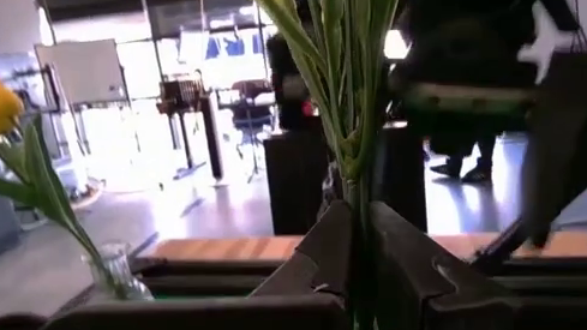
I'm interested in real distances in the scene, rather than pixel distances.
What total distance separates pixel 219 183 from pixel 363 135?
13.465 feet

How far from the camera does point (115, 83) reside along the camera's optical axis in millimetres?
4843

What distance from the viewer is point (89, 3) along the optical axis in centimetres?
466.9

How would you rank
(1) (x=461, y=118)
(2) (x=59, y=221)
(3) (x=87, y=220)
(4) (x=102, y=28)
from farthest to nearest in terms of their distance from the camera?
(4) (x=102, y=28)
(3) (x=87, y=220)
(2) (x=59, y=221)
(1) (x=461, y=118)

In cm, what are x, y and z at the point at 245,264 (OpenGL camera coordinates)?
(-7.4, -15.5, -62.0)

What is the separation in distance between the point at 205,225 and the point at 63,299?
3.462ft

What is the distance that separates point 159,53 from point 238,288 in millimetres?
4607

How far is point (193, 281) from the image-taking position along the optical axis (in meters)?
0.597

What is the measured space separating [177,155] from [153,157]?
0.333m

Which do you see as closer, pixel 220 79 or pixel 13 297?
pixel 13 297

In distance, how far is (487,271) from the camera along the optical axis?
463 mm

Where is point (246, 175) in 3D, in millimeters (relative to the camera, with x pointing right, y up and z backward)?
(-502, -115, -4317)

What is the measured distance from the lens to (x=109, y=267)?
43.8cm

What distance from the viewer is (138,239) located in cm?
301.5

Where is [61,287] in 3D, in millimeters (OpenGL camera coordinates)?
(-1382, -732, -2451)

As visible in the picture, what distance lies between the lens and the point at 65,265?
272.6 cm

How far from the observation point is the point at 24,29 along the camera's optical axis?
475.1 cm

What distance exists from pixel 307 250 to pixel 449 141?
0.481ft

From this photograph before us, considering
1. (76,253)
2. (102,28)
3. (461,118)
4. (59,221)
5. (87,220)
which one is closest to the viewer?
(461,118)

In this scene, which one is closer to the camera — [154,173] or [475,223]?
[475,223]

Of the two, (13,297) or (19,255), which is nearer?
(13,297)

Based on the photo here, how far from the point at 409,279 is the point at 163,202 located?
3.938 meters

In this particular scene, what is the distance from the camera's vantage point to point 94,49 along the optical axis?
187.25 inches
